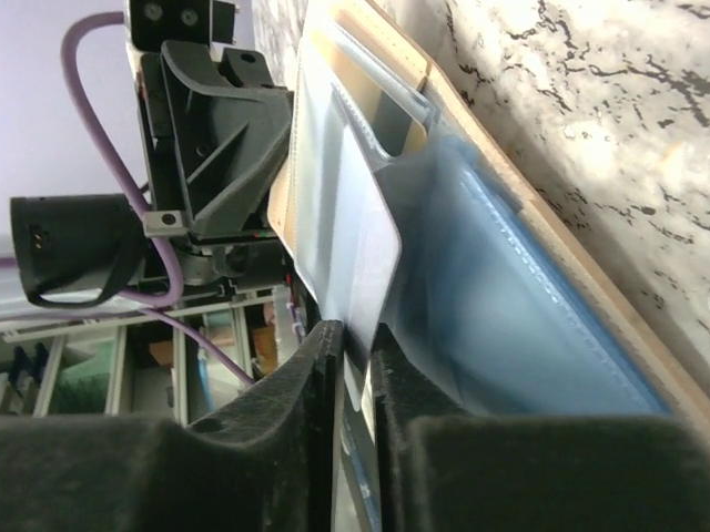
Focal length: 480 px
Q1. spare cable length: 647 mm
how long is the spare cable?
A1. 647 mm

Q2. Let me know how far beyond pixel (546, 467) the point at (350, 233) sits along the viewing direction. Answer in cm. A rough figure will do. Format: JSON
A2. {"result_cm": 11}

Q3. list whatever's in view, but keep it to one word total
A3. Gripper

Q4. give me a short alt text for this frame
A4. A gripper's dark fingers close on a clear flap of a blue and tan pouch lying on a speckled surface.

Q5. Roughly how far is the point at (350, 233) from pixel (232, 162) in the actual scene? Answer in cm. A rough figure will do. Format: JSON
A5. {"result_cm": 9}

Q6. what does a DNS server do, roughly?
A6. Turns domain names into IP addresses

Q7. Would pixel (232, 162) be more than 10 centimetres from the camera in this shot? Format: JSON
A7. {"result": true}

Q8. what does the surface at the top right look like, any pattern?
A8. It's a pale stone-like surface with dark, irregular specks and cracks.

